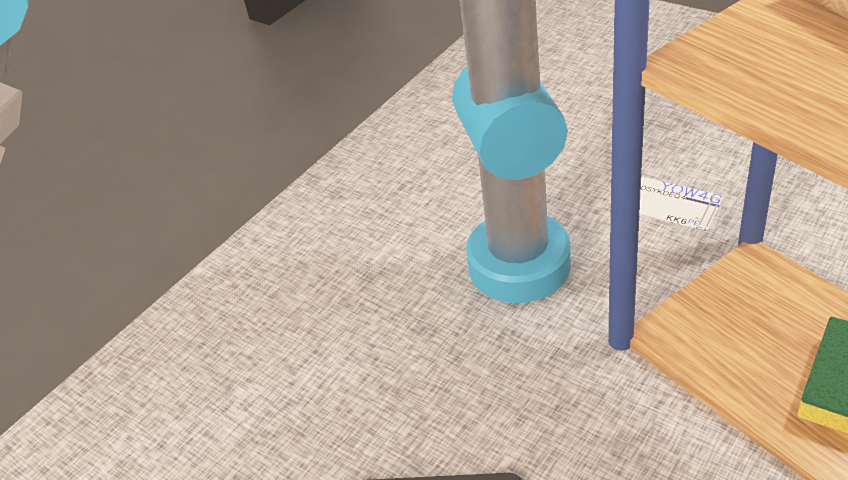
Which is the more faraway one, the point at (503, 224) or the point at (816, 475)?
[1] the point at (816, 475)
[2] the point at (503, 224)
[2] the point at (503, 224)
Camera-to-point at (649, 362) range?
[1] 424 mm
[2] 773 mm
[2] 773 mm
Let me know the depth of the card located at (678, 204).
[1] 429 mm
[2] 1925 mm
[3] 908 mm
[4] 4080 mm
[3] 908 mm
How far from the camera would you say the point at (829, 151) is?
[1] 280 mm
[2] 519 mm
[2] 519 mm
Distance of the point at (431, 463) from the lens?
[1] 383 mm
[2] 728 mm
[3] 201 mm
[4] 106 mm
[2] 728 mm
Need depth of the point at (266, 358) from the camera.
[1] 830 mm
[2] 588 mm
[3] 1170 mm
[1] 830 mm
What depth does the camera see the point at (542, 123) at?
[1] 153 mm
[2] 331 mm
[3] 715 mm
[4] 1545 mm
[3] 715 mm
